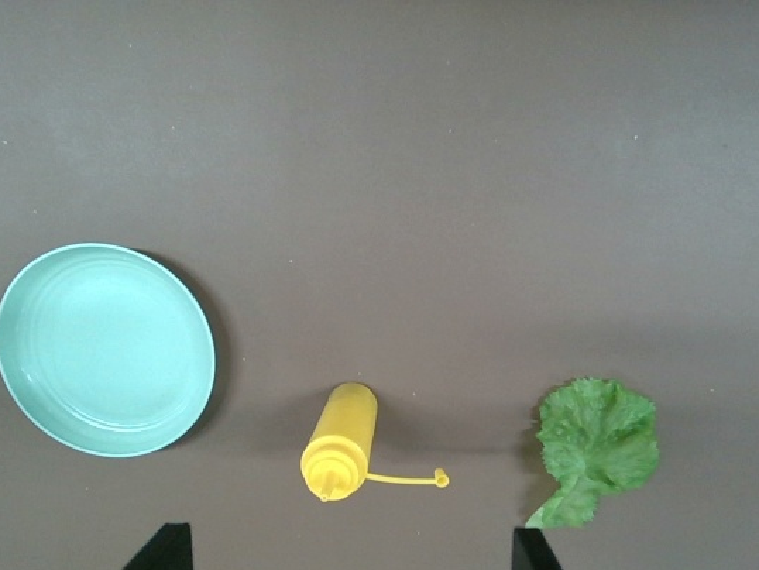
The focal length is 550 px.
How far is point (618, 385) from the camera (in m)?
0.509
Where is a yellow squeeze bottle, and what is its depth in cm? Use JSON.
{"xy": [337, 452], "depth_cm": 37.2}
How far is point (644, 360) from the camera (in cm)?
50.7
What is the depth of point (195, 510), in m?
0.547
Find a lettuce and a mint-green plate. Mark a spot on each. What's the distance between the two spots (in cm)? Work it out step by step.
Lettuce: pixel (597, 426), depth ≈ 51.2 cm
Mint-green plate: pixel (105, 344), depth ≈ 50.2 cm
Gap across the image ≈ 46.5 cm
Depth gap = 51.2 - 50.2 = 1.0 cm
Total distance = √(gap across the image² + depth gap²) = √(46.5² + 1.0²) = 46.5 cm
